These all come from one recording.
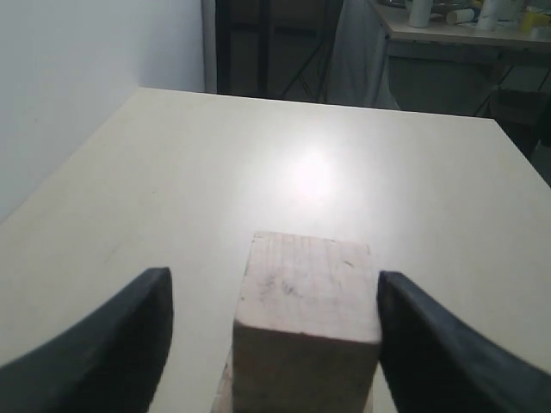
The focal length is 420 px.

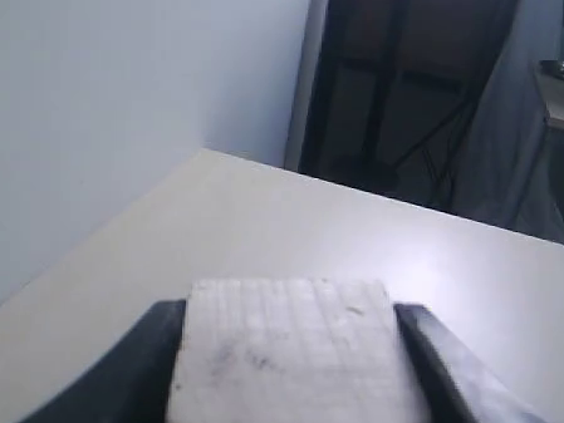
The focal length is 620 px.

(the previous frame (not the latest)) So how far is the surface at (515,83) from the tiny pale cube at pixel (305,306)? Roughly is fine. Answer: About 282 cm.
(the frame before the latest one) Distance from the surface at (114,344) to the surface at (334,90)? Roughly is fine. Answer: They're about 254 cm apart.
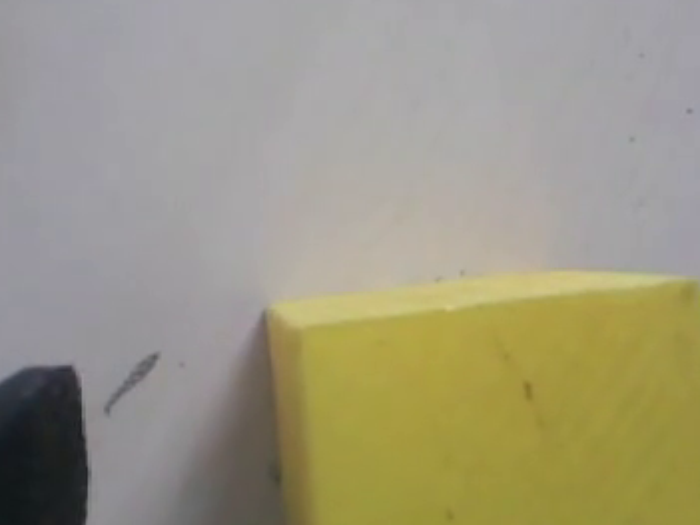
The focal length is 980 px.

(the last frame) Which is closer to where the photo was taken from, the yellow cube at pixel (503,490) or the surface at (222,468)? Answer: Closer: the yellow cube at pixel (503,490)
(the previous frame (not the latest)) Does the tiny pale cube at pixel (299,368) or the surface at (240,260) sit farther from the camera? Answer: Farther: the surface at (240,260)
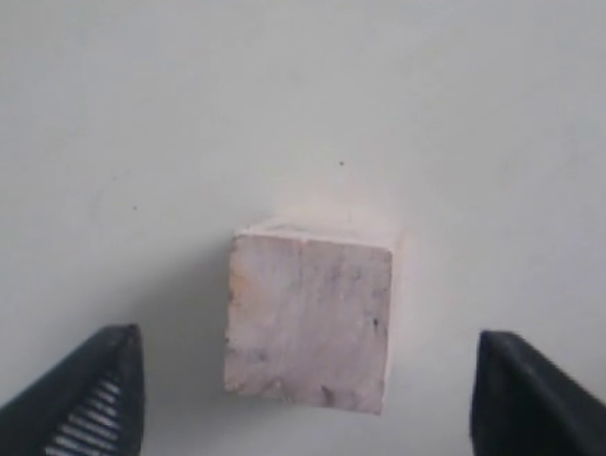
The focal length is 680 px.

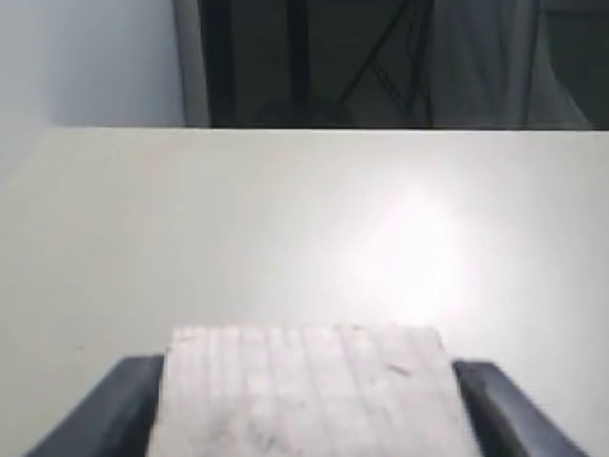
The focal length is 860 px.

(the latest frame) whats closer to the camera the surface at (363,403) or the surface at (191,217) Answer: That's the surface at (363,403).
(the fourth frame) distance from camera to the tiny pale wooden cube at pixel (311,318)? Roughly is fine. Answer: The tiny pale wooden cube at pixel (311,318) sits about 16 cm away.
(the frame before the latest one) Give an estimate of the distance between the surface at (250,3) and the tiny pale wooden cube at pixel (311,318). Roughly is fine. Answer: Estimated: 9 cm.
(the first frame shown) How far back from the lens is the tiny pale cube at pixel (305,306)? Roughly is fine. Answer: Looks like 11 cm.
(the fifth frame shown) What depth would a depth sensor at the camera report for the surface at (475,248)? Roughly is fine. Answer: Somewhere near 65 cm.
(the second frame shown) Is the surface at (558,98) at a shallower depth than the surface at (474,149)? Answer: yes
